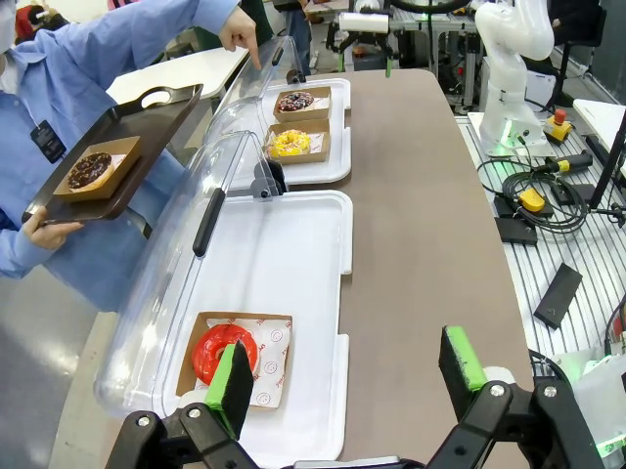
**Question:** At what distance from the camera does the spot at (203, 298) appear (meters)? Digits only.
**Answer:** 0.51

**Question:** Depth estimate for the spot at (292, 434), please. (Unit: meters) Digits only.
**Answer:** 0.38

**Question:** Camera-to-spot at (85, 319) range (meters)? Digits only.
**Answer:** 1.52

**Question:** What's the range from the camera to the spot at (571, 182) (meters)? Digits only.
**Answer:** 0.92

